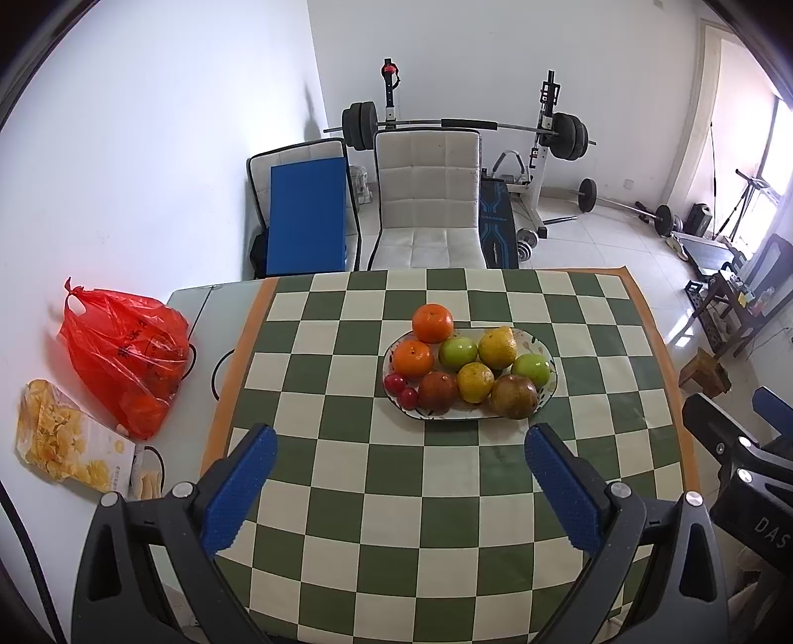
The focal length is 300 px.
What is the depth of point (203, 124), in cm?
62.9
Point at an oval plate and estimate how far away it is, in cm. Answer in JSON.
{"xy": [461, 410], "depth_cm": 42.7}
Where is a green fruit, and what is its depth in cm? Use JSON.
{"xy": [455, 351], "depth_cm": 43.9}
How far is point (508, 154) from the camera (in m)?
1.786
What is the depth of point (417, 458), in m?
0.403
